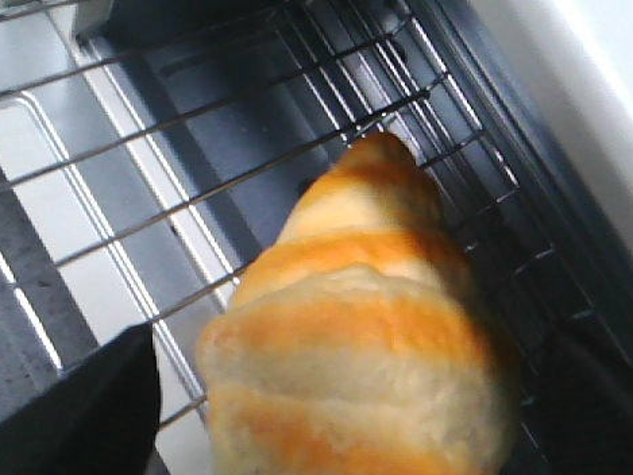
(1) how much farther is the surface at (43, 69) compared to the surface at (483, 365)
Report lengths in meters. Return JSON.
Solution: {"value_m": 0.073}
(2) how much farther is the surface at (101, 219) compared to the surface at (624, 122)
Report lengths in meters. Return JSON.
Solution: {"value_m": 0.137}
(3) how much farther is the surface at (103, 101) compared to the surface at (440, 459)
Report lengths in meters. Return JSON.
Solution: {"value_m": 0.084}
